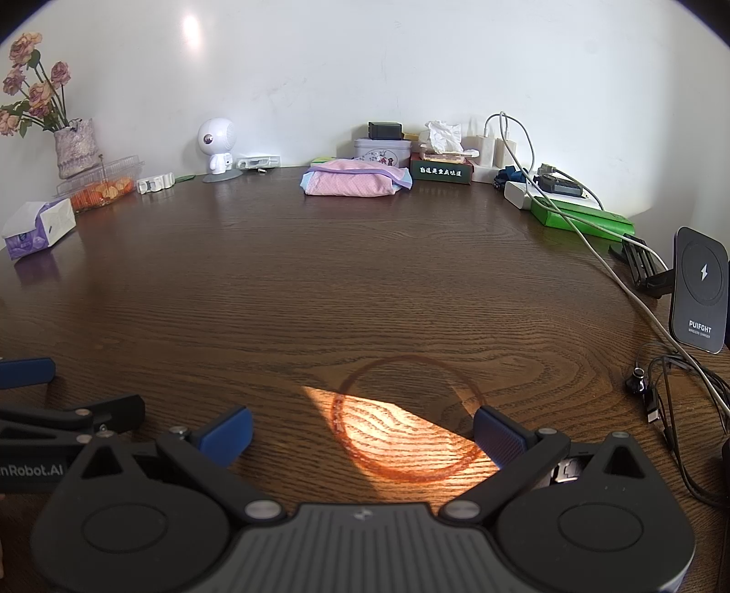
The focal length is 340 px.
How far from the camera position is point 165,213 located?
17.22 inches

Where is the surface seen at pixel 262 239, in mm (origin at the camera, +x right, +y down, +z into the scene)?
(-103, -94, 329)

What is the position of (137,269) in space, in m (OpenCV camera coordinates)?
(-0.234, -0.065, 0.293)

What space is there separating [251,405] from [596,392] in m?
0.20

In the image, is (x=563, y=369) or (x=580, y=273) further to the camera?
(x=580, y=273)

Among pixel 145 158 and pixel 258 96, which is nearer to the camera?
pixel 258 96

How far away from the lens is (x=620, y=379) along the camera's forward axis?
17.3 centimetres

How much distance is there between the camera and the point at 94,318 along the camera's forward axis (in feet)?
0.74

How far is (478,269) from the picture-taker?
0.28 meters

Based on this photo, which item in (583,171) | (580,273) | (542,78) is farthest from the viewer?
(583,171)

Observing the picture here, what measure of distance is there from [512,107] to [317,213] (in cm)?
46.8

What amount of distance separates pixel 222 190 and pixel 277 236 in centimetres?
27.9

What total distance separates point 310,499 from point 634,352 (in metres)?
0.24

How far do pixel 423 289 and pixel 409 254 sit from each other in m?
0.06

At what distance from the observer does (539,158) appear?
55.3 cm

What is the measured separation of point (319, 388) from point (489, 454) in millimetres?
93

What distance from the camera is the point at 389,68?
0.50 metres

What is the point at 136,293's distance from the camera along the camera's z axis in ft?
0.84

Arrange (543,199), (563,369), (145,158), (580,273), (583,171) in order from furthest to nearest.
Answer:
(145,158)
(583,171)
(543,199)
(580,273)
(563,369)

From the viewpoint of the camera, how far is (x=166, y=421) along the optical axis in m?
0.15

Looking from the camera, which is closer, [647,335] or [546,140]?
[647,335]

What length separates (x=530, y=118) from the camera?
20.06 inches

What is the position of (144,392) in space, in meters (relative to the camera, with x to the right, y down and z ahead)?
(-0.128, 0.035, 0.168)
